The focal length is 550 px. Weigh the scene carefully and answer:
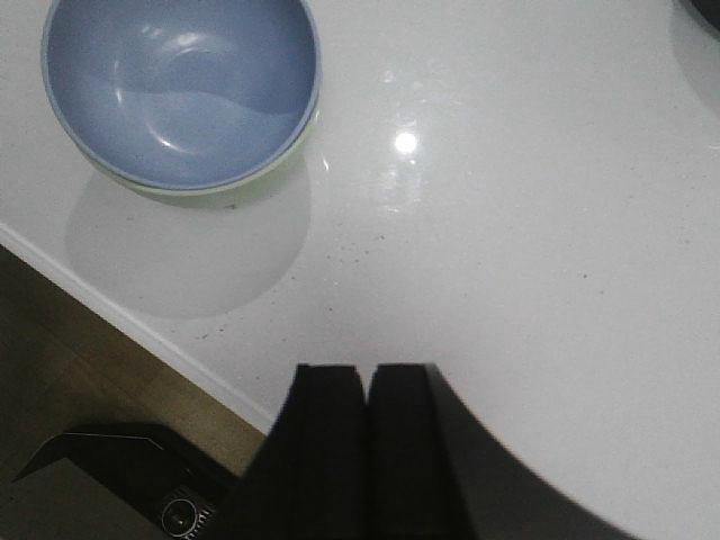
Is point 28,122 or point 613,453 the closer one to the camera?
point 613,453

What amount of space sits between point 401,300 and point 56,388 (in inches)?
36.13

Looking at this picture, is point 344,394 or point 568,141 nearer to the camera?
point 344,394

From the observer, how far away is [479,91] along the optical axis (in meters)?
0.37

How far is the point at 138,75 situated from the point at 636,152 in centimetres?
30.8

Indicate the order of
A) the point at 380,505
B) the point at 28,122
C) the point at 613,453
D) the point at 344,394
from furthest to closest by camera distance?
the point at 28,122
the point at 613,453
the point at 344,394
the point at 380,505

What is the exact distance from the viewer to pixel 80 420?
38.89 inches

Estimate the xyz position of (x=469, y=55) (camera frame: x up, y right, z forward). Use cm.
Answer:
(13.7, 7.7, 37.8)

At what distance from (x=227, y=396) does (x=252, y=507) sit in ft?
0.76

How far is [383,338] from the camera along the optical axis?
0.31 metres

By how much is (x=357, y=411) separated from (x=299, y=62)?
25.8cm

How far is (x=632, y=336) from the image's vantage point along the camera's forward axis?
31.0cm

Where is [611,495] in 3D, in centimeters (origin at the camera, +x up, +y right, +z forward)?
(-12.0, 12.8, 28.1)

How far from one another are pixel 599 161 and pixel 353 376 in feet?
0.98

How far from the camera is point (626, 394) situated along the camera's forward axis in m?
0.30

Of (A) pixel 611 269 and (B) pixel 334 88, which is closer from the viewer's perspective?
(A) pixel 611 269

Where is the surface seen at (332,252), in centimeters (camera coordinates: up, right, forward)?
(0.3, -1.4, 32.4)

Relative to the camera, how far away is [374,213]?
0.33m

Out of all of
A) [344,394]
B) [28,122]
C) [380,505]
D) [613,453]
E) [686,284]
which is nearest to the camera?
[380,505]

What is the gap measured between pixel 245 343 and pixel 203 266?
2.07 inches

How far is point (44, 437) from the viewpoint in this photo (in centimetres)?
97.6

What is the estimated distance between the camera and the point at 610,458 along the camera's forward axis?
287 mm

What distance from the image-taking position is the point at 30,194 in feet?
1.09
